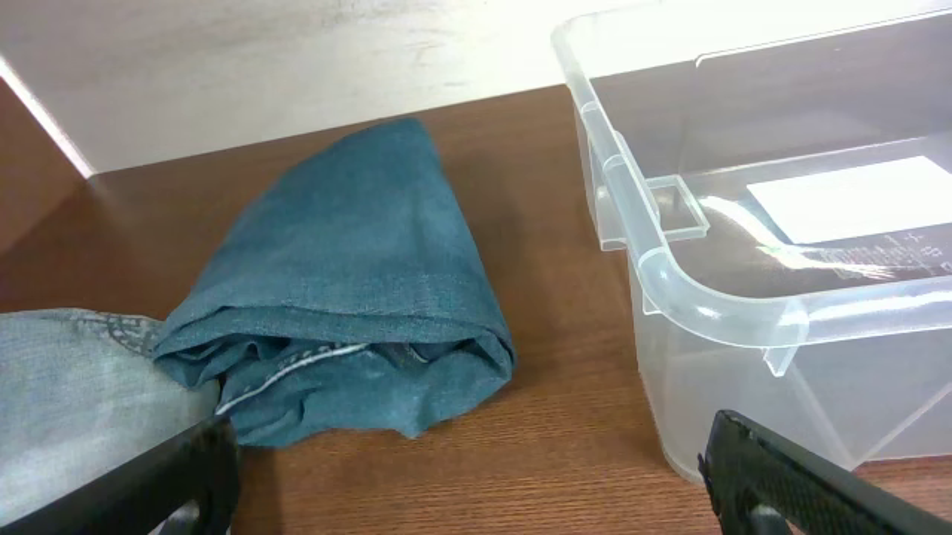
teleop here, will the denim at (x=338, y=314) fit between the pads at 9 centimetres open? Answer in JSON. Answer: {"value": false}
